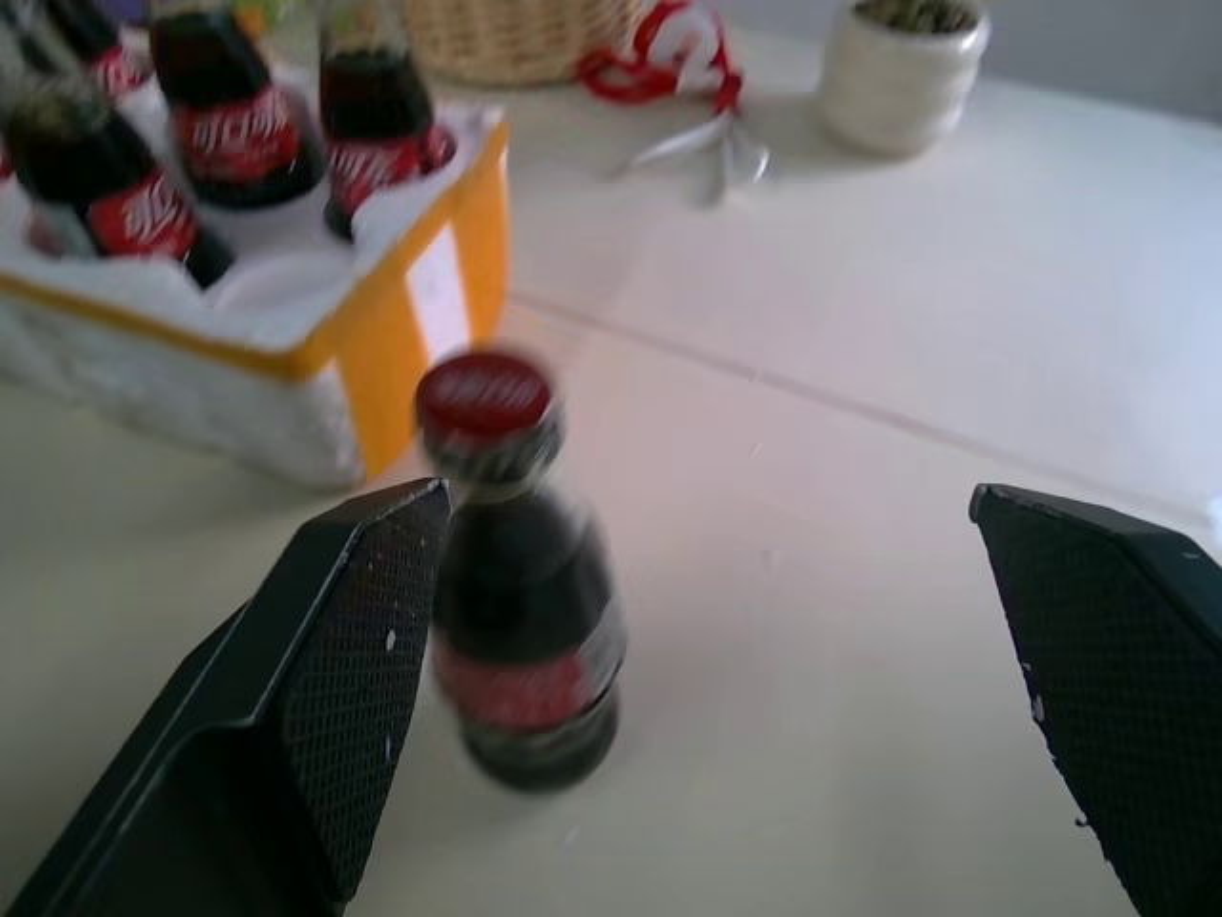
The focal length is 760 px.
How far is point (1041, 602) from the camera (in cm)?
8.6
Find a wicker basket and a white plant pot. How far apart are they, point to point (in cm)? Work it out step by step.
Wicker basket: at (485, 42), depth ≈ 52.7 cm
White plant pot: at (892, 90), depth ≈ 47.5 cm
Offset in the image plane ≈ 27.3 cm
Depth offset = 52.7 - 47.5 = 5.2 cm
Total distance = √(offset in the image plane² + depth offset²) = √(27.3² + 5.2²) = 27.8 cm
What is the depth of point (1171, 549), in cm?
7.0
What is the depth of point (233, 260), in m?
0.32
